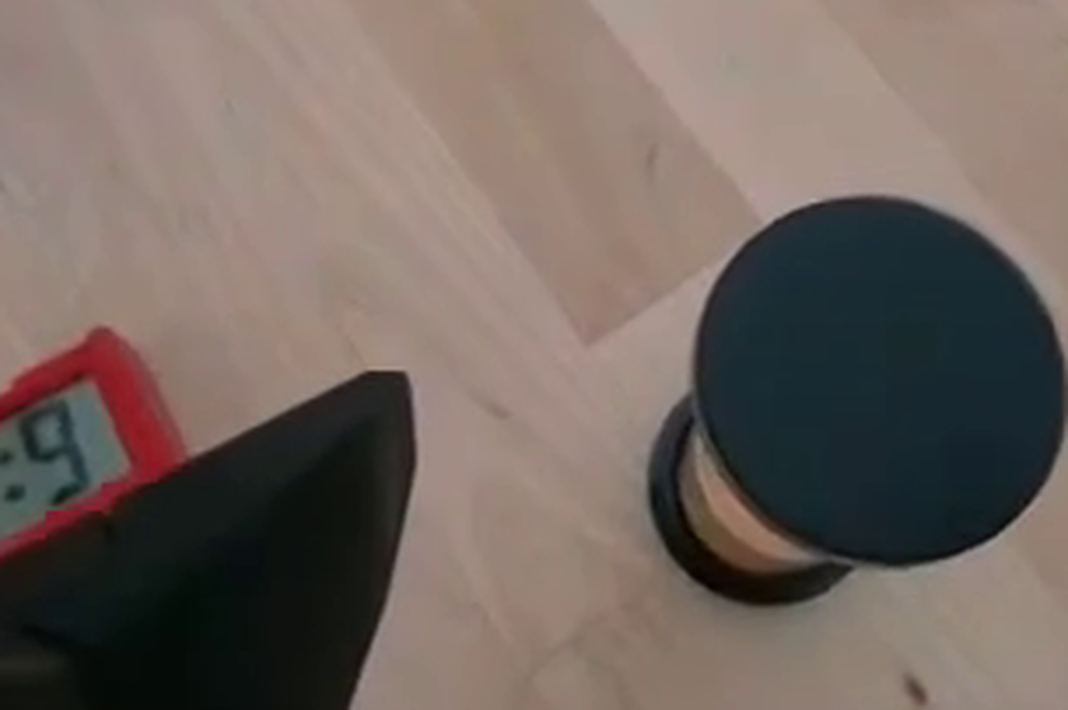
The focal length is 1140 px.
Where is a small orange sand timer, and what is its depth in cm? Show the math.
Location: (877, 400)
Edge pixels: (791, 210), (896, 569)
Apparent span = sqrt((896 - 791)^2 + (569 - 210)^2) = 374 px
Actual span ≈ 4.3 cm
Depth = focal length * actual span / apparent span = 1140 * 4.3 / 374 = 13.1 cm
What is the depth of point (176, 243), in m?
0.24
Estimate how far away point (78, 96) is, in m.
0.25
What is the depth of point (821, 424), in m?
0.13
